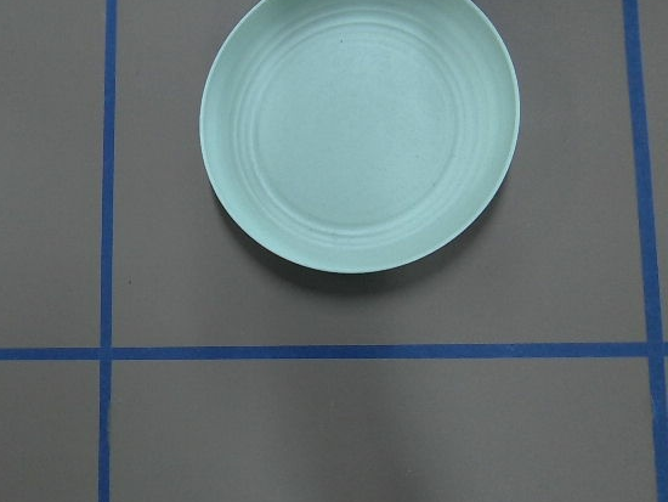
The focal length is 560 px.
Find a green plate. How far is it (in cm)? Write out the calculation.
Pixel: (361, 102)
Opposite edges: (201, 128), (518, 128)
Size in the image = 518 - 201 = 317 px
True size ≈ 23.0 cm
Depth = focal length × true size / size in the image = 560 × 23.0 / 317 = 40.6 cm
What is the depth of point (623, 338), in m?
0.392
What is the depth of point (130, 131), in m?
0.473
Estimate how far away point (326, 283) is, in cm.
43.3
